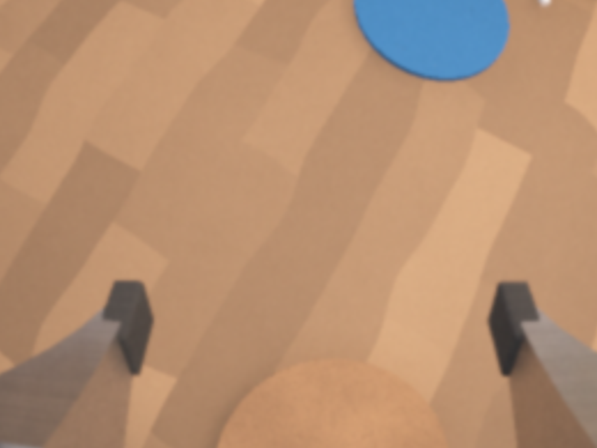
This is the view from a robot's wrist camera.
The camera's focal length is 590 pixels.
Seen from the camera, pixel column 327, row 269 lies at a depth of 26.1 cm.
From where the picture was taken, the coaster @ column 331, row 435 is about 24.0 cm away.
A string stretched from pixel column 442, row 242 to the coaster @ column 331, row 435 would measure 10.0 cm.
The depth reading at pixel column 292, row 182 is 26.9 cm.
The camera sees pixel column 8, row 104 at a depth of 27.0 cm.
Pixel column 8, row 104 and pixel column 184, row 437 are 18.2 cm apart.
